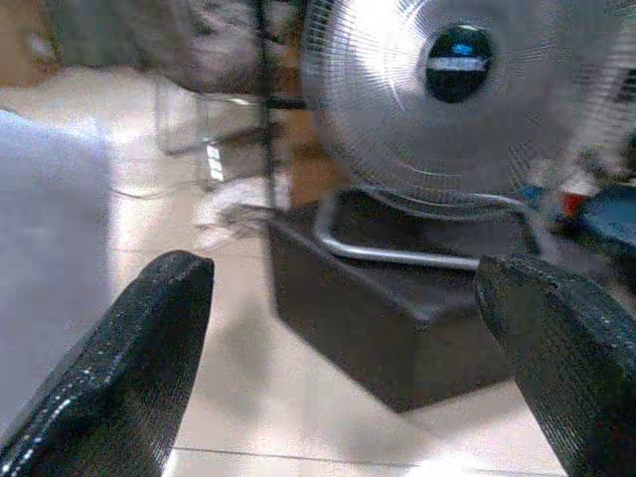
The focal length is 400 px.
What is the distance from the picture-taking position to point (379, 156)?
0.62m

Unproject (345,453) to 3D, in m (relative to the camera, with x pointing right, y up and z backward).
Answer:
(0.047, -0.393, -0.727)

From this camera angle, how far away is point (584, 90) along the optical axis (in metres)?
0.52

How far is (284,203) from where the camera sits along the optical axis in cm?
117.8

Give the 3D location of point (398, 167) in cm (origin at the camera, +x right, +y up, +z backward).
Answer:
(12.2, 10.4, -61.6)

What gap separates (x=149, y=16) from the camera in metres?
1.11

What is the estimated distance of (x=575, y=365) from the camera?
0.07m

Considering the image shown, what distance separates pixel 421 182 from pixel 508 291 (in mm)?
549

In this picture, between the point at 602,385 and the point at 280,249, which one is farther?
the point at 280,249

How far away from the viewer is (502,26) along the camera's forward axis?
50.0 centimetres

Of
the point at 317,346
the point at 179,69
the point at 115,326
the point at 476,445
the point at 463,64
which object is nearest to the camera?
the point at 115,326

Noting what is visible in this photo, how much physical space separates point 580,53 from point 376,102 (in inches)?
10.26

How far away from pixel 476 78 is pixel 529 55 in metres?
0.07

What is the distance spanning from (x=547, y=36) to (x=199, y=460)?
850mm

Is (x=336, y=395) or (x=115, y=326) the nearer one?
(x=115, y=326)

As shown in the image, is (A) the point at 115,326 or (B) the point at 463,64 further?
(B) the point at 463,64

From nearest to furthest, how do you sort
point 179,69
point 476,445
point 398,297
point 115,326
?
point 115,326
point 398,297
point 476,445
point 179,69

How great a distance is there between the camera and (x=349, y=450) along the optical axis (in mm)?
731

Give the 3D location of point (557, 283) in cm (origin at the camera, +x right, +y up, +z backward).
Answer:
(4.4, -0.9, -7.4)

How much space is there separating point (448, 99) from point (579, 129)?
179 mm

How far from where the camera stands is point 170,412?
0.07m

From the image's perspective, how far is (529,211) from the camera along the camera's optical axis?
0.76 meters

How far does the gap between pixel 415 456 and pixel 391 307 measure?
311mm
